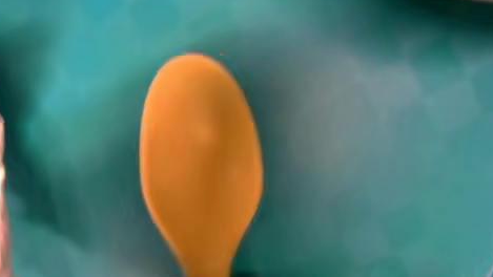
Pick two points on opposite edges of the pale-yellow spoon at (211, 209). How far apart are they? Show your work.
Actual size ≈ 3.0 cm
Edge pixels: (148, 209), (257, 209)
Apparent size = 257 − 148 = 109 px
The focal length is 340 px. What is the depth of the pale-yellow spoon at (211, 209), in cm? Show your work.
Distance = focal length × actual size / apparent size = 340 × 3.0 / 109 = 9.4 cm
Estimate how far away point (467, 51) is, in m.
0.094
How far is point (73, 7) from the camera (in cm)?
10.0
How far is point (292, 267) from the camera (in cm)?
10.4
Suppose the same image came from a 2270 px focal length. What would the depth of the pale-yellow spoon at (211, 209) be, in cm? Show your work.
Distance = focal length × actual size / apparent size = 2270 × 3.0 / 109 = 62.5 cm
